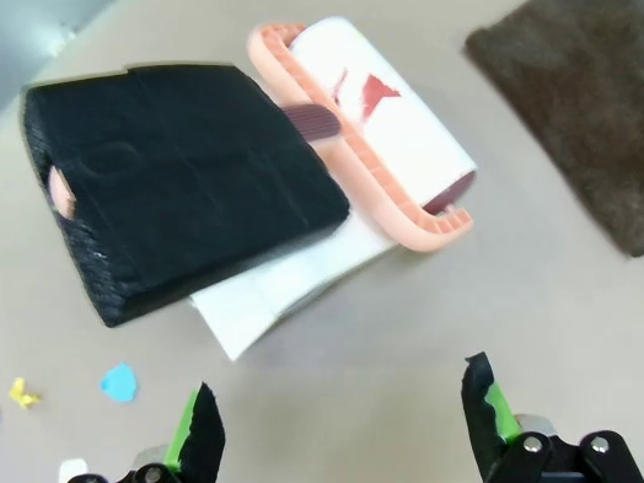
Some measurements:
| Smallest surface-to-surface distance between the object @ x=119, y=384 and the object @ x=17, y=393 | 5.7 cm |
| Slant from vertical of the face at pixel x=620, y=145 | 87° |
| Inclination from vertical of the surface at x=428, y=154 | 79° |
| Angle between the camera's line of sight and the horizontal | 80° |
